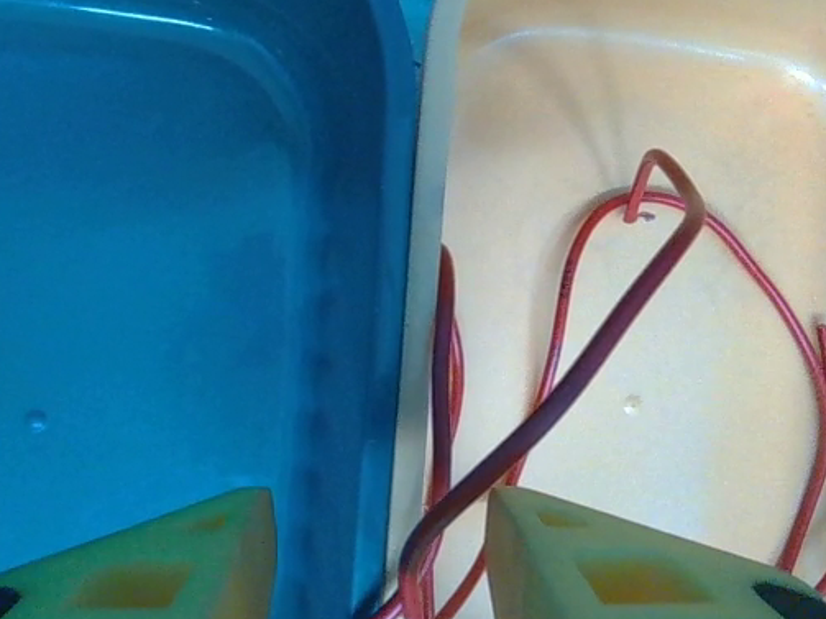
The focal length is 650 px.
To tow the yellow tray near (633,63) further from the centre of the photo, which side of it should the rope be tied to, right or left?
right
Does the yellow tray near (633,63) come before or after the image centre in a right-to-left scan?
before
